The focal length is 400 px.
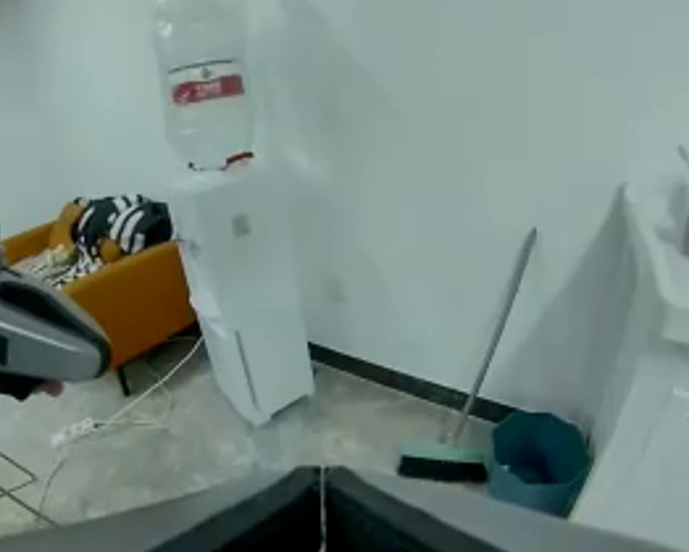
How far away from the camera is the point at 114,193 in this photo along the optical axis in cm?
223.7

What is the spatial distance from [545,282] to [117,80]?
2130 millimetres

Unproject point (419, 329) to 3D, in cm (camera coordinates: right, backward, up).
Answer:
(24.7, -129.9, -17.7)

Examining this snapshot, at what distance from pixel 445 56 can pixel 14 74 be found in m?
3.835

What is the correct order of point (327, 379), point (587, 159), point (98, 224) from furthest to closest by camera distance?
point (98, 224) > point (327, 379) > point (587, 159)

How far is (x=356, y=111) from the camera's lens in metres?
1.114

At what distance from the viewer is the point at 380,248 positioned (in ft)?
4.148

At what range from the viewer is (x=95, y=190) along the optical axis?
7.861 ft

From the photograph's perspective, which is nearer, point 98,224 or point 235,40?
point 235,40

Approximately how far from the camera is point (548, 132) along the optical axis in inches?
33.36

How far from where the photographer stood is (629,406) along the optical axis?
0.491 meters

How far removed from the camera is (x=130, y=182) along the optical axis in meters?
2.061

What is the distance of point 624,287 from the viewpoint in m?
0.808

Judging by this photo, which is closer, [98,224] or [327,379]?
[327,379]

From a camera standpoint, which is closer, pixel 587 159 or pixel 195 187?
pixel 587 159

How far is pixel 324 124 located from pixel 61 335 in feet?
3.656

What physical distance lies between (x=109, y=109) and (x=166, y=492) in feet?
6.437

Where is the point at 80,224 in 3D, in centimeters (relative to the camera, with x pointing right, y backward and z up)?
(-134.2, -178.1, 26.2)

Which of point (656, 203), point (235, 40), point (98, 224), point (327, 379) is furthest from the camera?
point (98, 224)

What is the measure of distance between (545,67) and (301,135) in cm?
75.8

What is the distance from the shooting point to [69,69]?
2.046 metres

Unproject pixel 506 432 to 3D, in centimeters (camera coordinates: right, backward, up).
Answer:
(40.3, -92.3, -38.6)

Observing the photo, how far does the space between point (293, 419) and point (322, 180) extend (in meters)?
0.857
